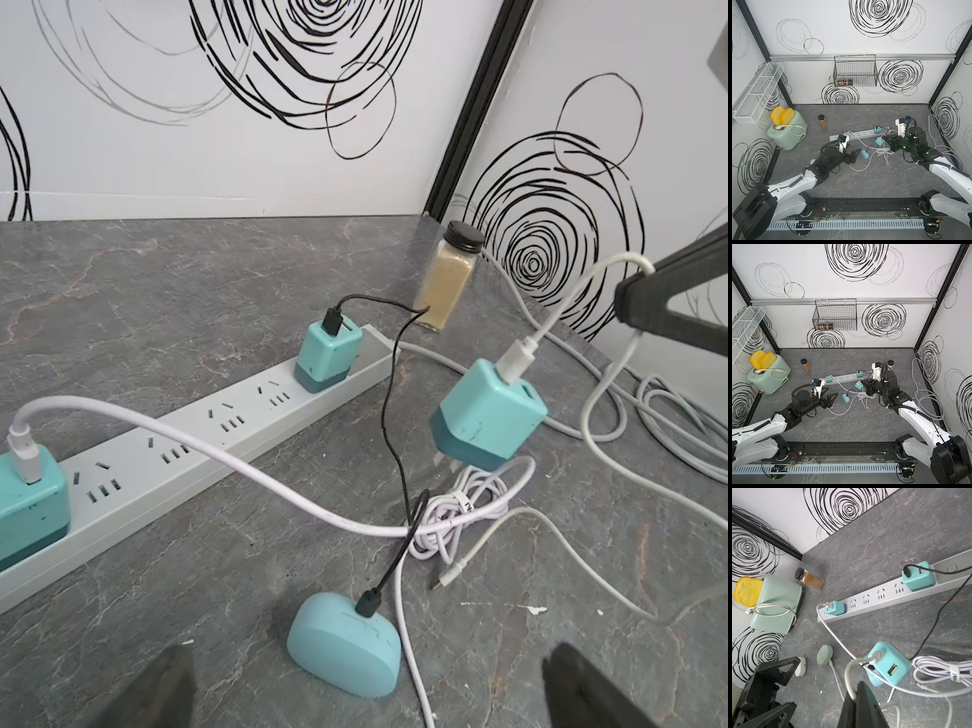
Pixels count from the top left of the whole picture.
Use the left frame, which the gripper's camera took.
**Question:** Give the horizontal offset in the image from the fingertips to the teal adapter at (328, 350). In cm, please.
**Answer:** Left: 2.6 cm.

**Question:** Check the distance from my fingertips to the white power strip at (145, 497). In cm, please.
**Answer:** 19.4 cm.

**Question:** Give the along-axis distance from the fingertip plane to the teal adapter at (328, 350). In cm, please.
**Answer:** 23.2 cm.

